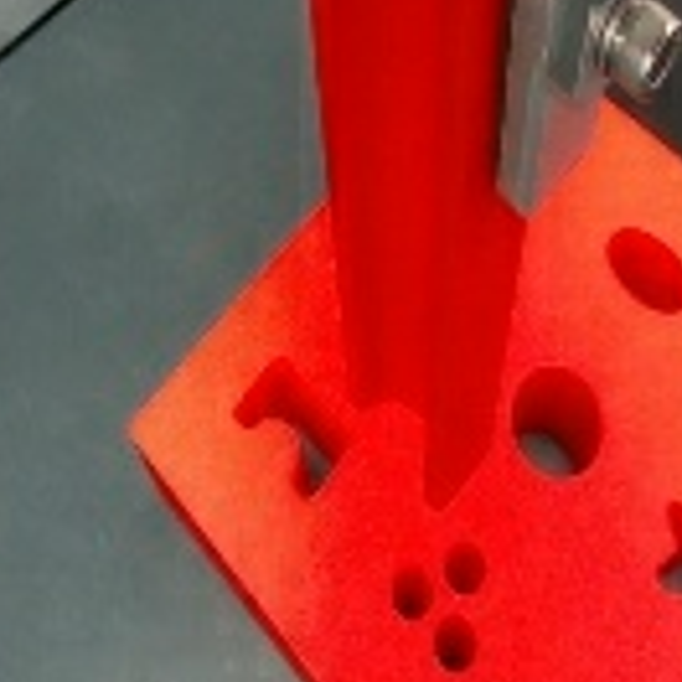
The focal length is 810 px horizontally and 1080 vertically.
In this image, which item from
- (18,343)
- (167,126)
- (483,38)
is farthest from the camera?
(167,126)

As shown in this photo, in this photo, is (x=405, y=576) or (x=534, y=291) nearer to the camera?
(x=405, y=576)

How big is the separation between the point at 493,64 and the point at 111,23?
38.6 cm

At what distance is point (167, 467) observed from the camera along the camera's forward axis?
316 millimetres

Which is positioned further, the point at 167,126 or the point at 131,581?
the point at 167,126

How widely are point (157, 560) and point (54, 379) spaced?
0.278 feet

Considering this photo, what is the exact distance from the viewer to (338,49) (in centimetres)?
15.2

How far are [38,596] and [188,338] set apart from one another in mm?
103

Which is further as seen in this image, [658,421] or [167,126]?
[167,126]

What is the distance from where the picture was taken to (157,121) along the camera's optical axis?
0.44 meters

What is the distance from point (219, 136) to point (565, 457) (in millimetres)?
218

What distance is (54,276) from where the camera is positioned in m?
0.41

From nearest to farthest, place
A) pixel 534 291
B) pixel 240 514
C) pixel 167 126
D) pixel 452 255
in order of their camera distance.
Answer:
1. pixel 452 255
2. pixel 240 514
3. pixel 534 291
4. pixel 167 126

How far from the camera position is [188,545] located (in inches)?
14.07

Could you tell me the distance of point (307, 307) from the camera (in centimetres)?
33.8

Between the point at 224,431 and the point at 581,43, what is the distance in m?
0.23

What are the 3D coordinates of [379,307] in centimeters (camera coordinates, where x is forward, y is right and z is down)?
(20.4, 1.0, -0.7)

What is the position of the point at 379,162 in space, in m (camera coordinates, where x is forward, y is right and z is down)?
(0.168, 0.008, -0.028)

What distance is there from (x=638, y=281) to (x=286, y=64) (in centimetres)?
21.2

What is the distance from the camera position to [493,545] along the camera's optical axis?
29.9cm

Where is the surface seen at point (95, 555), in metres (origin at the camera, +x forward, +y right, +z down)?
(0.358, -0.103, 0.067)

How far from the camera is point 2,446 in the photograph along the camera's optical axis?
1.236 feet

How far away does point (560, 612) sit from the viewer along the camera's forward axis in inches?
11.41
